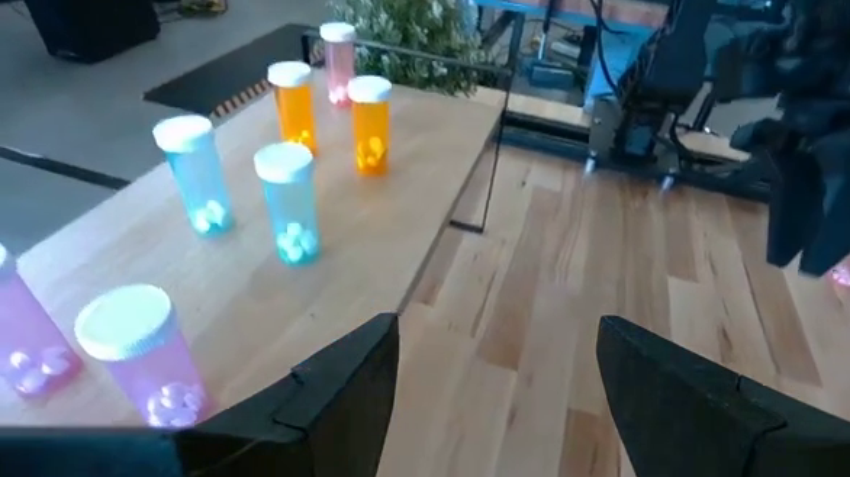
### A vertical partition drawn in the image halfway between the white cap at (x=124, y=324) and the orange bottle at (x=369, y=87) splits the picture in two. Which part holds the white cap at (x=124, y=324): left or right?
left

### As the camera sees it, on which side, left or right, is the pink medicine bottle at (x=41, y=363) free to be touched without a sideways swipe also catching the orange bottle at (x=369, y=87)?
left

### Suppose the white cap at (x=124, y=324) gets bumped leftward in the photo. Does that move it toward the centre?
no

### Reading the image line by line, starting at the top like a page of text, which of the pink medicine bottle at (x=41, y=363) or the orange bottle at (x=369, y=87) comes later?
the pink medicine bottle

### Suppose the orange bottle at (x=369, y=87) and the white cap at (x=124, y=324) traded spots. Would the orange bottle at (x=369, y=87) then be nearer the camera than the white cap at (x=124, y=324)?
yes

